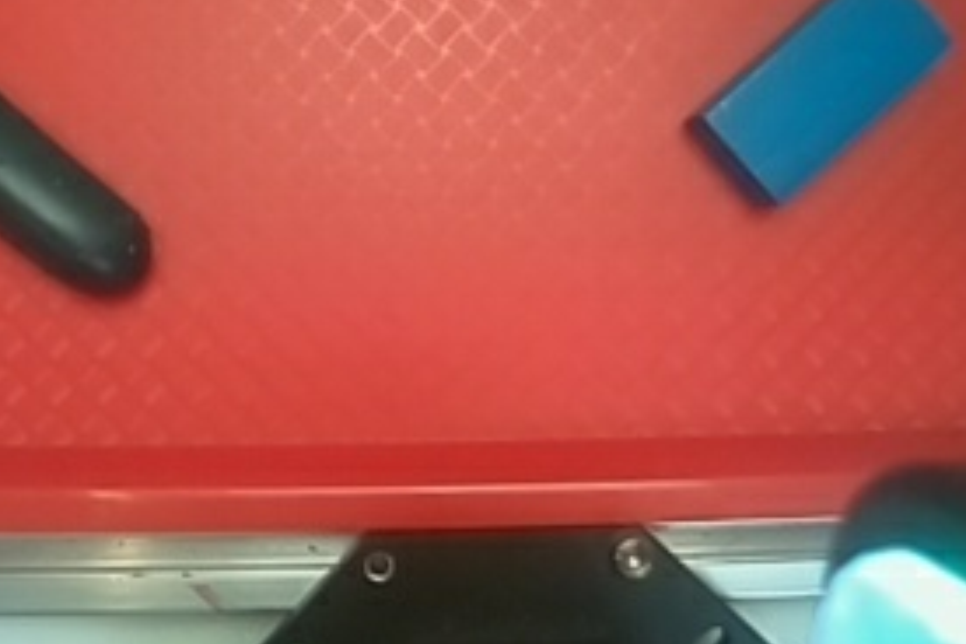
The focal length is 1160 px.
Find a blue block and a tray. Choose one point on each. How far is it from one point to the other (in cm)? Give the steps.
Blue block: pixel (824, 82), depth ≈ 27.4 cm
Tray: pixel (400, 390), depth ≈ 28.0 cm
Gap in the image plane ≈ 12.5 cm
Depth gap = 28.0 - 27.4 = 0.6 cm
Straight-line distance = sqrt(gap in the image plane^2 + depth gap^2) = sqrt(12.5^2 + 0.6^2) = 12.5 cm
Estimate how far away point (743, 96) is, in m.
0.273
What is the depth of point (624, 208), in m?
0.284
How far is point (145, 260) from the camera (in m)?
0.272
